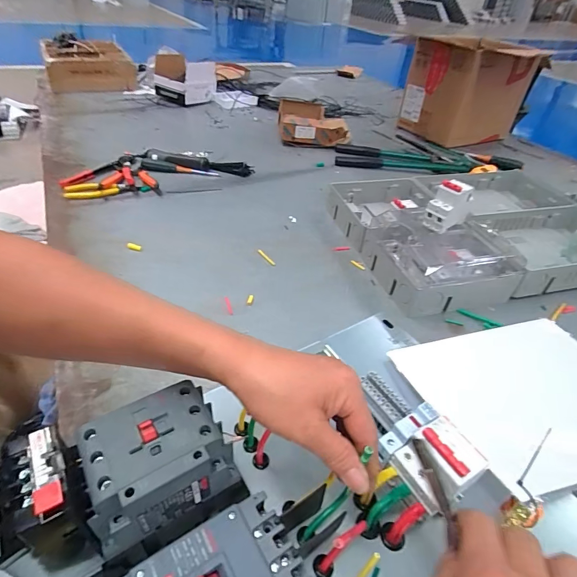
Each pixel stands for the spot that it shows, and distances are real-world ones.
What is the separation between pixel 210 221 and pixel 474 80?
0.901 meters

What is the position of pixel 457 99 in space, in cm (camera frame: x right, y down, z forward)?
(50.4, -56.3, 112.5)

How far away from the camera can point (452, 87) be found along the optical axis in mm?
1120

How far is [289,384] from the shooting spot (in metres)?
0.281

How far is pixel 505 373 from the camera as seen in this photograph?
1.668 ft

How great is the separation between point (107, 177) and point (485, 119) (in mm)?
1120

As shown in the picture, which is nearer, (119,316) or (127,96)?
(119,316)

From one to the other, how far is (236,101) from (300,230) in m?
0.799

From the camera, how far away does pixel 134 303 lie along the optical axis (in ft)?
0.929

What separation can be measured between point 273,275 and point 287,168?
1.434ft

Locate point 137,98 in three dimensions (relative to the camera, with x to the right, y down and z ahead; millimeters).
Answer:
(-517, -652, 1293)

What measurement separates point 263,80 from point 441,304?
1.392 metres

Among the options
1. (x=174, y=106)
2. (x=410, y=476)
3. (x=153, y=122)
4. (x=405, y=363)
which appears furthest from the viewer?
(x=174, y=106)

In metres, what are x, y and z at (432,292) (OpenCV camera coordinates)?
(0.215, 0.006, 0.563)

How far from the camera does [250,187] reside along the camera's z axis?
2.802 ft

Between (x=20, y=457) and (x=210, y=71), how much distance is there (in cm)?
138.9

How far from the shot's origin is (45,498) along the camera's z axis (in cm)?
22.5

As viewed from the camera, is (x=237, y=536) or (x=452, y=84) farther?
(x=452, y=84)

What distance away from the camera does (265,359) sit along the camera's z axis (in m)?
0.285

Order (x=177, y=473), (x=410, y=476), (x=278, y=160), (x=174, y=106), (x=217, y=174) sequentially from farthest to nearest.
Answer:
(x=174, y=106)
(x=278, y=160)
(x=217, y=174)
(x=410, y=476)
(x=177, y=473)

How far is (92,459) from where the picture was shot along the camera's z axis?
0.882 feet

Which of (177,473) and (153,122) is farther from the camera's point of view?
(153,122)

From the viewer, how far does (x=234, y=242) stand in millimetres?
709
